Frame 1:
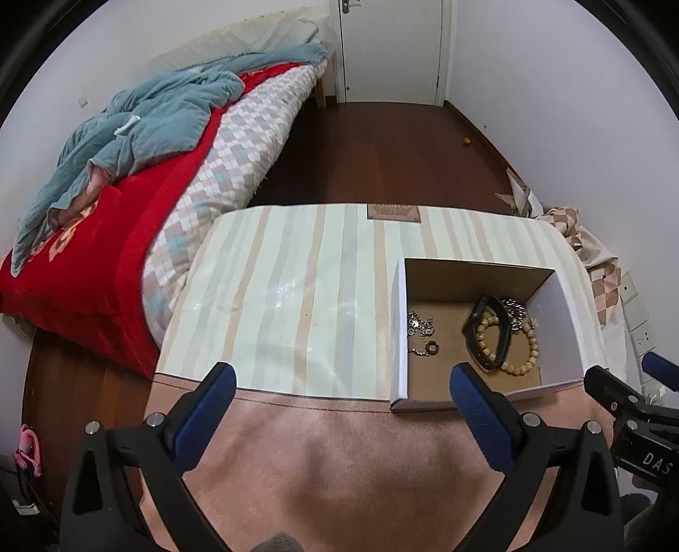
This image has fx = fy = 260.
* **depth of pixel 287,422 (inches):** 8
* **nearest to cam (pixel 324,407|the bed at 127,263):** pixel 324,407
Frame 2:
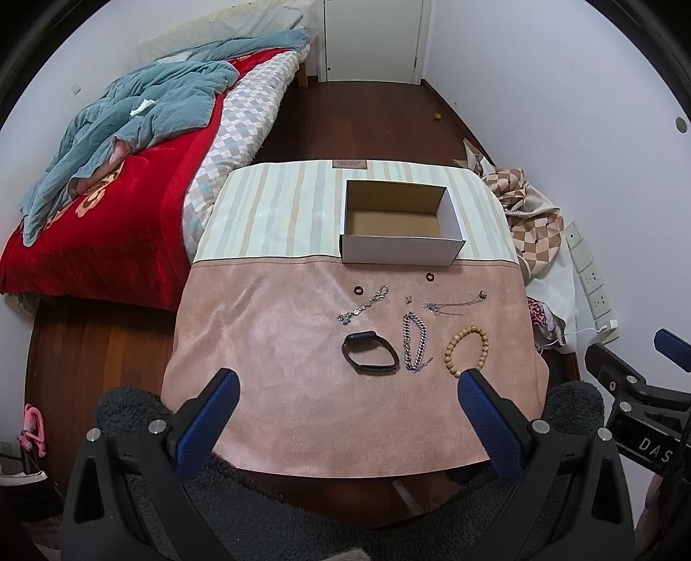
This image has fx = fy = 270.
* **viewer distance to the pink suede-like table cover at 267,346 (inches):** 14
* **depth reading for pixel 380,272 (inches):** 16
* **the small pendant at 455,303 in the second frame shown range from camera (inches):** 15
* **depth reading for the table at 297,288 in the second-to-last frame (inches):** 11
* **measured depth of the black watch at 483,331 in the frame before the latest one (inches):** 9
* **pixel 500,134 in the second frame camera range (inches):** 40
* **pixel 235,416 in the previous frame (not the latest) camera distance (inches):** 8
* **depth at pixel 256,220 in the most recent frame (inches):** 18
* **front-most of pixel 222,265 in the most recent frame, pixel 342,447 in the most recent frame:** pixel 342,447 in the most recent frame
